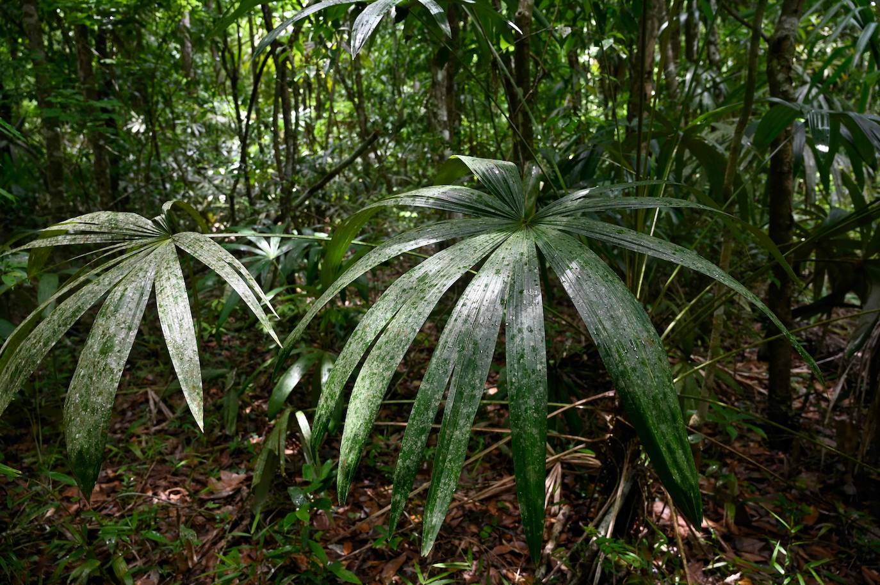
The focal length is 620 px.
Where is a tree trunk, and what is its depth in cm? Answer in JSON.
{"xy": [286, 120], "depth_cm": 436.7}
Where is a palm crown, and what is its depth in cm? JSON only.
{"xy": [525, 337], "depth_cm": 124.4}
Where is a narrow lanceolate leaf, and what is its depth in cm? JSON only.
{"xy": [528, 388], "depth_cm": 118.1}
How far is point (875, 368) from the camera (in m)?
2.148
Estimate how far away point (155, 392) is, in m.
3.469
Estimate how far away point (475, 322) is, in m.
1.284
